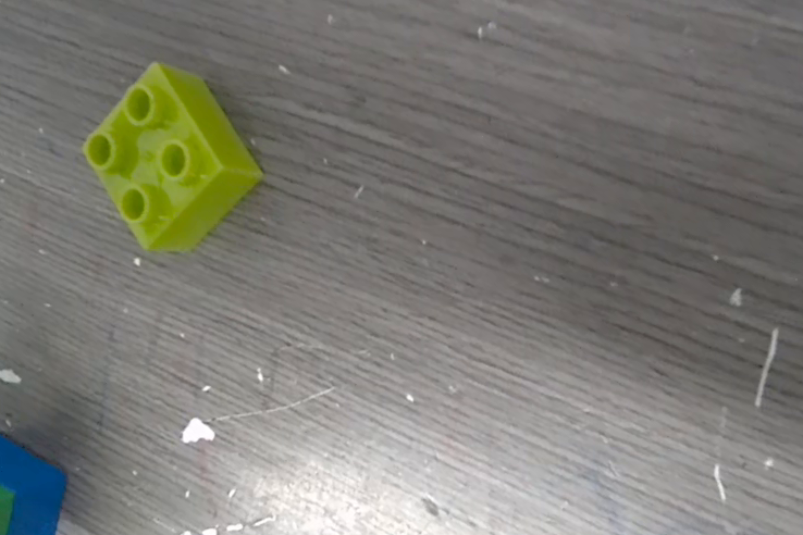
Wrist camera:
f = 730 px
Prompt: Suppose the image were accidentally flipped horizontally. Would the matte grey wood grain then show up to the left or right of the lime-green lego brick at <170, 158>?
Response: left

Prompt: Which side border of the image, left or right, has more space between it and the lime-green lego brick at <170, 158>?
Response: right

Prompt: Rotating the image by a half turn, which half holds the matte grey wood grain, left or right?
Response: left

